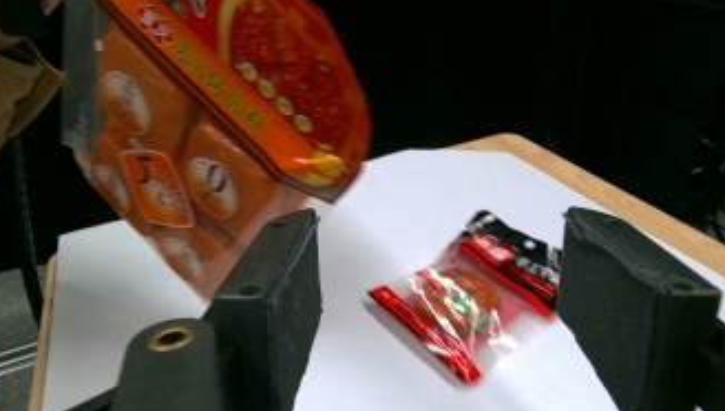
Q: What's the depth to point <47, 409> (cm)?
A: Around 31.9 cm.
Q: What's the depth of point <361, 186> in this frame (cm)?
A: 54.4 cm.
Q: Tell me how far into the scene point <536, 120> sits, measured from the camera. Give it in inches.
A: It's roughly 60.8 in from the lens.
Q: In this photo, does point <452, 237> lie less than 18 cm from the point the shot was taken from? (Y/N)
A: N
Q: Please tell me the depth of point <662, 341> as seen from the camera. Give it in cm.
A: It's 6.8 cm away.
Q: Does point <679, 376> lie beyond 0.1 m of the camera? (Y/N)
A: N
